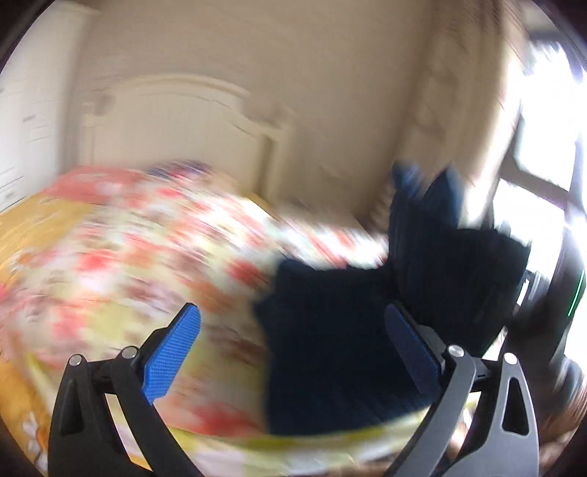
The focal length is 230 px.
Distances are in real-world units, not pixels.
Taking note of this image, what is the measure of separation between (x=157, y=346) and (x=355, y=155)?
4.688 feet

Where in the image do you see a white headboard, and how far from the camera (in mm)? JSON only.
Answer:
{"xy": [176, 121], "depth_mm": 1087}

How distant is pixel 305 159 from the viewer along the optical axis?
129.8 centimetres

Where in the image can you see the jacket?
(330,349)

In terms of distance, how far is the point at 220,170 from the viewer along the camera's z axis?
125.5 centimetres

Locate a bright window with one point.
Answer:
(550, 165)

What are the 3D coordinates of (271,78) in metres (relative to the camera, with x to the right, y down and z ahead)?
(-0.126, -0.942, 1.061)

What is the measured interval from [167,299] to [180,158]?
3.942 feet

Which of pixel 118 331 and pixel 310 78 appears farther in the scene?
pixel 310 78

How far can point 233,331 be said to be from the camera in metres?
0.301

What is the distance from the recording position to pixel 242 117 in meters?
1.127

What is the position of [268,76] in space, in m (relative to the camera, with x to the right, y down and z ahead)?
(-0.145, -0.953, 1.054)

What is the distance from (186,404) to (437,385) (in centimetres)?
23.6

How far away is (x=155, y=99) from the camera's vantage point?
3.268 feet

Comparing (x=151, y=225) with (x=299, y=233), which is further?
(x=299, y=233)

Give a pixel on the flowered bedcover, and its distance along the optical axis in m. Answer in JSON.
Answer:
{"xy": [128, 257], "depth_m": 0.297}

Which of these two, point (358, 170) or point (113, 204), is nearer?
point (113, 204)

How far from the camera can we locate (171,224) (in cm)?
41.3

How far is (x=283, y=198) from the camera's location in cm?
139.8

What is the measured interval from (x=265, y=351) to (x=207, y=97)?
132.1 centimetres

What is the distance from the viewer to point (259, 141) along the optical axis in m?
1.201
